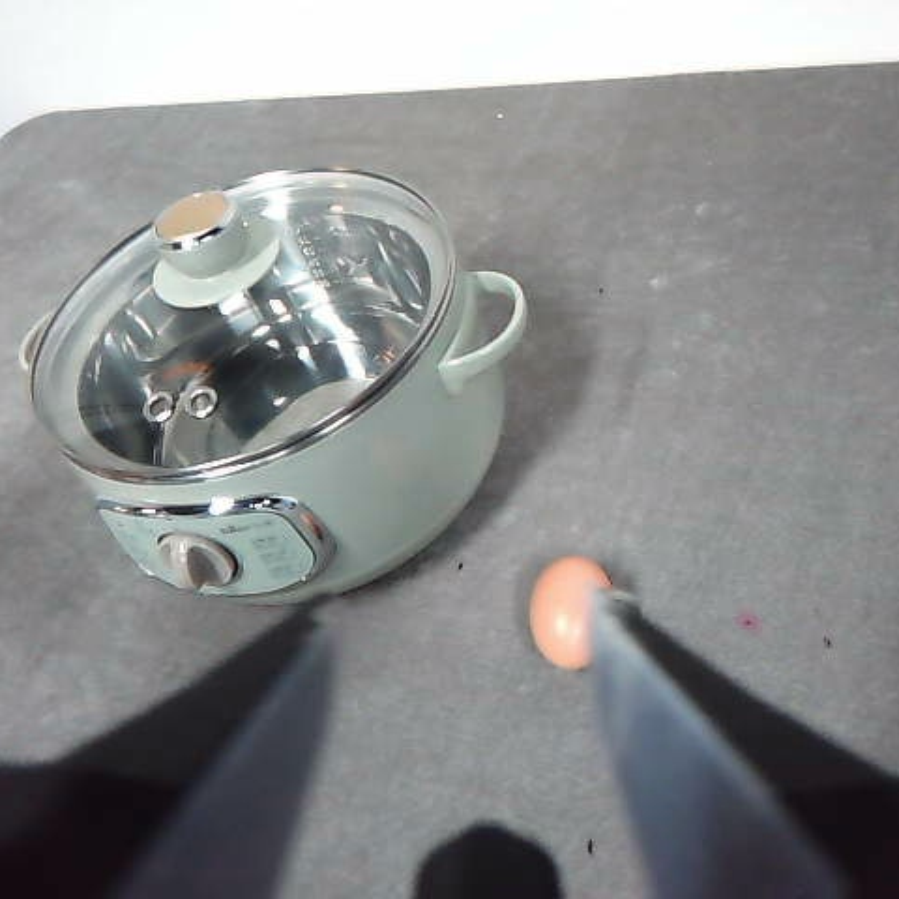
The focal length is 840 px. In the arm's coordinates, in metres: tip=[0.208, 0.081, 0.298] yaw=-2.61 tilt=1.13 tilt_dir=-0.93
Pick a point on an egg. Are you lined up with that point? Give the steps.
Egg: at (560, 613)
Where the gripper would land, going straight down: below the image
Error right in the image ≈ -0.009 m
Error up in the image ≈ 0.146 m
Image right, in the arm's axes = (cos(yaw), sin(yaw)) = (cos(-2.61), sin(-2.61)) = (-0.862, -0.507)
Image up, in the arm's axes = (-sin(yaw), cos(yaw)) = (0.507, -0.862)
Move = error right × image right + error up × image up = -0.009 × (-0.862, -0.507) + 0.146 × (0.507, -0.862) = (0.082, -0.121) m
New position = tip + move = (0.208, 0.081) + (0.082, -0.121) = (0.290, -0.040) m
Length of the move = √(0.082² + (-0.121)²) = 0.146 m
Lined up (within 0.02 m)? 0.146 ≥ 0.02, so no
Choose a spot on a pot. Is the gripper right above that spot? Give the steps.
Pot: at (349, 497)
Where the gripper would land, going straight down: below the image
Error right in the image ≈ -0.104 m
Error up in the image ≈ 0.189 m
Image right, in the arm's axes = (cos(yaw), sin(yaw)) = (cos(-2.61), sin(-2.61)) = (-0.862, -0.507)
Image up, in the arm's axes = (-sin(yaw), cos(yaw)) = (0.507, -0.862)
Move = error right × image right + error up × image up = -0.104 × (-0.862, -0.507) + 0.189 × (0.507, -0.862) = (0.185, -0.110) m
New position = tip + move = (0.208, 0.081) + (0.185, -0.110) = (0.393, -0.029) m
Length of the move = √(0.185² + (-0.110)²) = 0.215 m
Lined up (within 0.02 m)? 0.215 ≥ 0.02, so no
